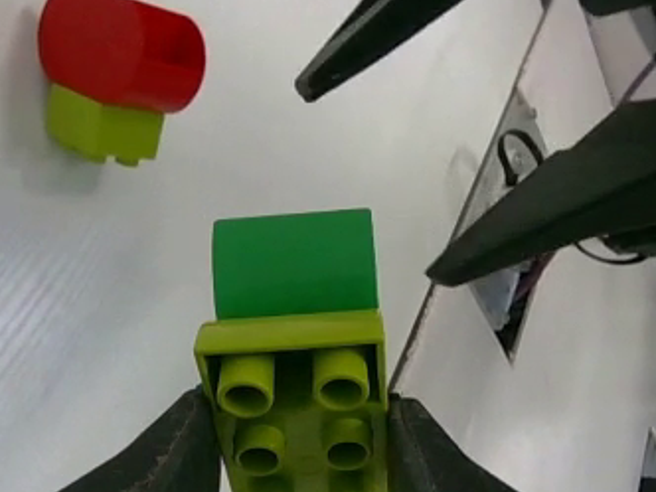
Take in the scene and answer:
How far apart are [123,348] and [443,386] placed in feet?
0.906

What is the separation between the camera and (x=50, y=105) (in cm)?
30.7

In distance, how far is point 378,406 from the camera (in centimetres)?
13.5

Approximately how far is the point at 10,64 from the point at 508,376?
1.497 feet

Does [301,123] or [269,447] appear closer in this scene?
[269,447]

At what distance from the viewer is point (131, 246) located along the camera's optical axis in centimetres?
33.8

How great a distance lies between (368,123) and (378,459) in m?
0.371

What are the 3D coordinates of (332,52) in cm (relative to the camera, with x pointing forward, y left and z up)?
(17.7, -0.1, 4.3)

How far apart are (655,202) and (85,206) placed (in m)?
0.226

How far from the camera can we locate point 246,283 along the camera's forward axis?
147 millimetres

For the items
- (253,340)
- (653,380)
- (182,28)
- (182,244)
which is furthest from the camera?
(653,380)

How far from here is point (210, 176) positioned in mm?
381

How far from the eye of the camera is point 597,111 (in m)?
0.851

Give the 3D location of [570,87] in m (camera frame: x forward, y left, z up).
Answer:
(0.787, -0.243, 0.157)

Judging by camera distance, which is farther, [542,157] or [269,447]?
[542,157]

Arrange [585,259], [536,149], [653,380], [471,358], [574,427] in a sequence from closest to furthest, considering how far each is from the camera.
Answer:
[471,358] < [536,149] < [574,427] < [585,259] < [653,380]

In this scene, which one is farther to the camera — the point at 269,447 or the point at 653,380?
the point at 653,380

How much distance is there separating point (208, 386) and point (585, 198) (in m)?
0.101

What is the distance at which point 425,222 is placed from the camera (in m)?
0.544

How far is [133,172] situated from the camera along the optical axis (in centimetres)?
34.3

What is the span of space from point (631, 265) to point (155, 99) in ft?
2.489

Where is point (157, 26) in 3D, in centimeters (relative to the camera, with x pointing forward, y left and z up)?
(28.4, 6.1, 7.7)

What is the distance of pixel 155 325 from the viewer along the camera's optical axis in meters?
0.344
